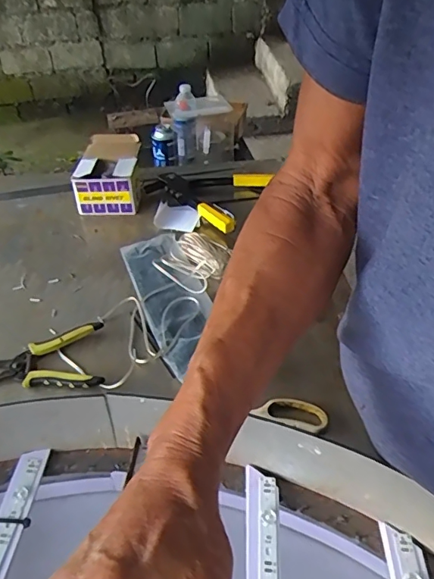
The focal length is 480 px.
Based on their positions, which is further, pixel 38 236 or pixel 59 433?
pixel 38 236

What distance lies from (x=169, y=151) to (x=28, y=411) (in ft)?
3.172

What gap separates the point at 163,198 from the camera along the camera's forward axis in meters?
0.954

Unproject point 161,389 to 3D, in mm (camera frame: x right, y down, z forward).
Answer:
(-70, 125, 610)

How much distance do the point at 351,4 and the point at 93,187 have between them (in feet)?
2.303

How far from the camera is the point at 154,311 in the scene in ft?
2.340

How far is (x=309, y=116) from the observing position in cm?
33.4

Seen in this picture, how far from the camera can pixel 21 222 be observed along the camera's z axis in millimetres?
932

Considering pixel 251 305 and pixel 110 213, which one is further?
pixel 110 213

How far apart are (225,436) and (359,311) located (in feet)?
0.472

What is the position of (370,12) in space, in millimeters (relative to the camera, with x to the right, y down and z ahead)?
(83, -150, 261)

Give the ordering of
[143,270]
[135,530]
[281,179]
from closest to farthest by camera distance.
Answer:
1. [135,530]
2. [281,179]
3. [143,270]

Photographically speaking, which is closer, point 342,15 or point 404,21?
point 404,21

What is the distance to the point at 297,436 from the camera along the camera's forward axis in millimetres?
396

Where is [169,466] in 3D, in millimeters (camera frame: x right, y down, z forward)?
(-25, 90, 250)

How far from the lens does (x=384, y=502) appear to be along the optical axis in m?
0.391

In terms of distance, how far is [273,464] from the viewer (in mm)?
427

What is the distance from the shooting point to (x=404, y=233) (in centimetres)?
26.7

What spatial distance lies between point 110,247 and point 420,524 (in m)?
0.648

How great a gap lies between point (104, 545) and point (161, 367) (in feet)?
1.379

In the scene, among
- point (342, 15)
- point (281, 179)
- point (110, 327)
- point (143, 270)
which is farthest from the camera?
point (143, 270)

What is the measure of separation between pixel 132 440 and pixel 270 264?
0.222 metres

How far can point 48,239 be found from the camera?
35.01 inches
